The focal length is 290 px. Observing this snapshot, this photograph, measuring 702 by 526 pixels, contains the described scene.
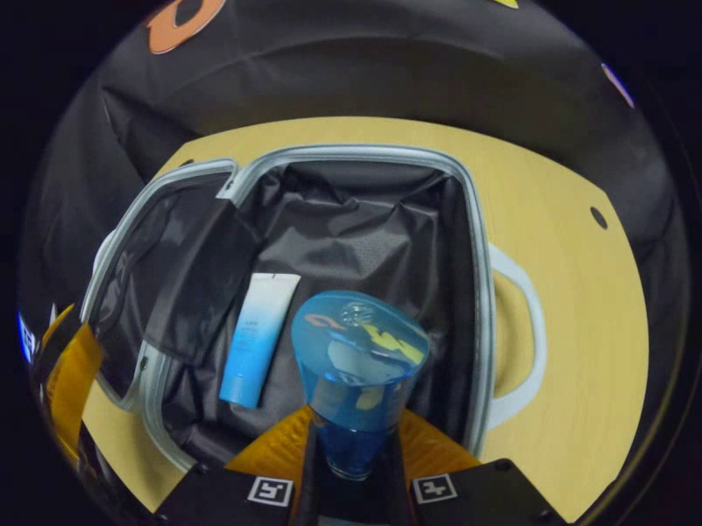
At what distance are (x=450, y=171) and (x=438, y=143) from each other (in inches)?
8.73

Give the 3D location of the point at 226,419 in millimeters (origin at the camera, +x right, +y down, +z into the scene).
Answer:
(-117, 160, 211)

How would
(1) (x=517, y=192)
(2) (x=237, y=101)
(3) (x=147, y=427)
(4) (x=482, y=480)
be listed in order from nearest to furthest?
1. (4) (x=482, y=480)
2. (3) (x=147, y=427)
3. (1) (x=517, y=192)
4. (2) (x=237, y=101)

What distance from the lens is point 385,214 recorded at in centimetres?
32.7

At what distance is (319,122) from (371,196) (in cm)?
33.7

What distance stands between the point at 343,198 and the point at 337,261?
3.72 inches

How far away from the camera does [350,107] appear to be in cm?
56.6

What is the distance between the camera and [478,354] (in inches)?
7.02

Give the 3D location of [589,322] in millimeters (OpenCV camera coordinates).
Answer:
(295, 65, 257)

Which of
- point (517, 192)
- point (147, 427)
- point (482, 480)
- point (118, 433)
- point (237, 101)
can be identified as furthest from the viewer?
point (237, 101)

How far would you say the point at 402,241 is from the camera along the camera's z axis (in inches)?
12.03

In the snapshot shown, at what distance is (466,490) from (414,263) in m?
0.250

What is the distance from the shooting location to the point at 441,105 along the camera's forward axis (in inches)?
20.33

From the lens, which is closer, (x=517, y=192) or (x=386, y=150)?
(x=386, y=150)

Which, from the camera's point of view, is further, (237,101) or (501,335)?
(237,101)

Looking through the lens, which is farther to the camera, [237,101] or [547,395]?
[237,101]

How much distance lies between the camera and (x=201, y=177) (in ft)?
1.163

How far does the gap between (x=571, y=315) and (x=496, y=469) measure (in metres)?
0.300

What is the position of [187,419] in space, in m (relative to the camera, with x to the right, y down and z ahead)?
(-0.152, 0.155, 0.194)

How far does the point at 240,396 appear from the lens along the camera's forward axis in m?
0.215

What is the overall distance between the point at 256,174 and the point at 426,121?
450mm

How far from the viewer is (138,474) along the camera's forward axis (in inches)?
7.00

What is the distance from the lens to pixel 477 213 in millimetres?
234
